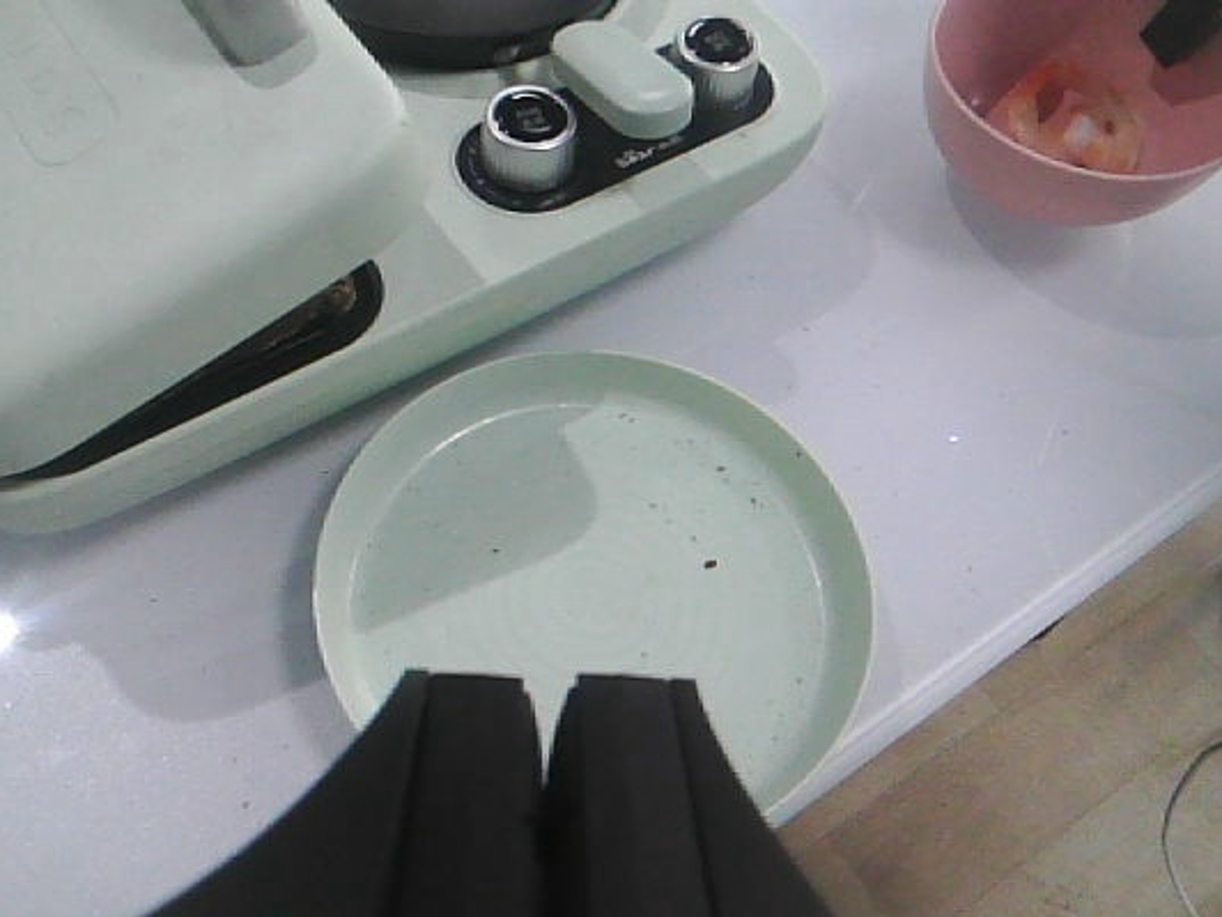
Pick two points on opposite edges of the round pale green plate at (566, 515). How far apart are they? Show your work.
True size ~ 18.4 cm
Edge pixels: (331, 506), (871, 619)
Size in the image = sqrt((871 - 331)**2 + (619 - 506)**2) = 552 px
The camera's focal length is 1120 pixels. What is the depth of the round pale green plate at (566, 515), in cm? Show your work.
Depth = focal length * true size / size in the image = 1120 * 18.4 / 552 = 37.3 cm
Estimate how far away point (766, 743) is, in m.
0.362
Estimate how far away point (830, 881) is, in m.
1.130
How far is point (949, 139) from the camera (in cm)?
46.3
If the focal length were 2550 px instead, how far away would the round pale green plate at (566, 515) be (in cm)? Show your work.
Depth = focal length * true size / size in the image = 2550 * 18.4 / 552 = 85.0 cm
